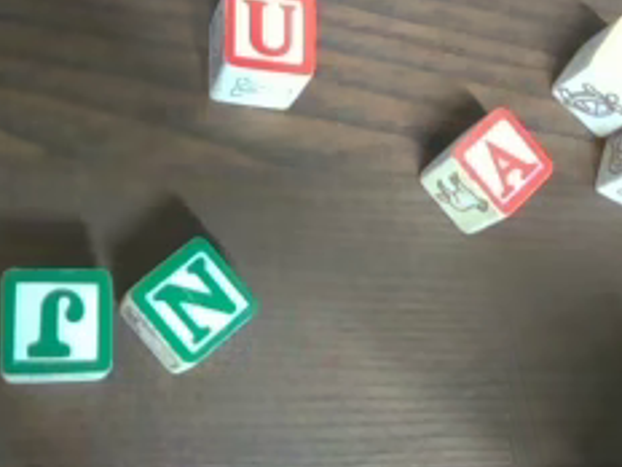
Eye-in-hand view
Question: If a robot that mixes up left and right were told to grab the one on the left in this view, which of the green block near (54, 301) or the red-lettered cube near (264, 41) would it grab?
Answer: The red-lettered cube

Question: Between the green block near (54, 301) and the red-lettered cube near (264, 41), which has the larger pixel column number, counting from the image's left edge: the green block near (54, 301) or the red-lettered cube near (264, 41)?
Answer: The red-lettered cube

Question: If this photo were flipped upside down, would the red-lettered cube near (264, 41) appear above the green block near (54, 301)?
Answer: No

